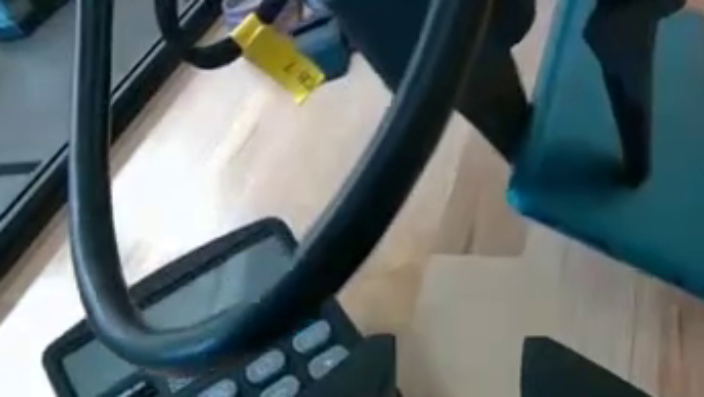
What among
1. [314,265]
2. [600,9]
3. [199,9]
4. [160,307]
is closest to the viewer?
[314,265]

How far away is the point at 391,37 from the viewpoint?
7.02 inches

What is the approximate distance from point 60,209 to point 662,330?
15.47 inches

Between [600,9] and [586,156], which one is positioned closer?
[600,9]

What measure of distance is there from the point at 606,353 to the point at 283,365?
128 millimetres

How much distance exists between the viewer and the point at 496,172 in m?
0.352

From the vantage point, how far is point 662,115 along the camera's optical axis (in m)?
0.279

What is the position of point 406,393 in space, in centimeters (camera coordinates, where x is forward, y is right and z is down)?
(26.7, 2.2, 8.0)

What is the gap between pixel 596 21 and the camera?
0.688 ft

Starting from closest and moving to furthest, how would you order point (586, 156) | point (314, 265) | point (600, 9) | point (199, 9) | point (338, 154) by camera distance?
point (314, 265) → point (600, 9) → point (586, 156) → point (338, 154) → point (199, 9)

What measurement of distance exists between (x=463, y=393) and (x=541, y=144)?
0.103m

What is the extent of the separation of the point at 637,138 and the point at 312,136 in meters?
0.240

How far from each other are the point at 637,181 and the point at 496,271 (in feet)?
0.256

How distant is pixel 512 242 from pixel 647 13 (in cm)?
13.4

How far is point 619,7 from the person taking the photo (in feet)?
0.673

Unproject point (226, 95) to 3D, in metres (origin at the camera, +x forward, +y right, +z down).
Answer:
(0.522, -0.095, -0.078)

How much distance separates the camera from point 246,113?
0.489 meters

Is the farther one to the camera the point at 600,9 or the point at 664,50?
the point at 664,50

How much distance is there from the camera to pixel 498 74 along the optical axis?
0.858 ft

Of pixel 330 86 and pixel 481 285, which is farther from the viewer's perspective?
pixel 330 86

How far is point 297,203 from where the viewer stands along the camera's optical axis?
0.389 m

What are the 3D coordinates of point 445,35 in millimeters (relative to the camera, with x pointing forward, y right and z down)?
(85, 12, -20)

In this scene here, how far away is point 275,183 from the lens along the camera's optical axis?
41.1cm
